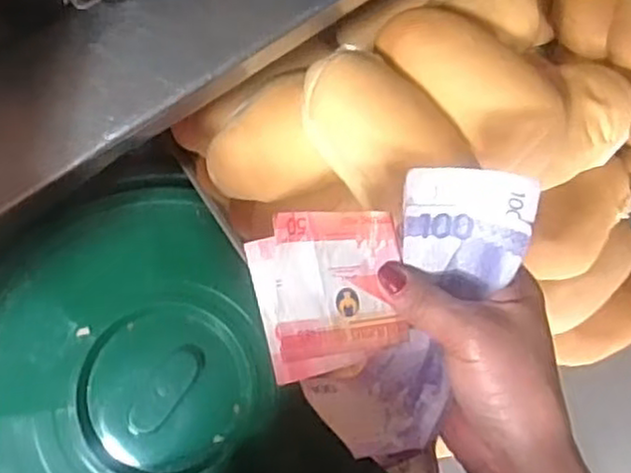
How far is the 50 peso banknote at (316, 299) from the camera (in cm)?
33.9
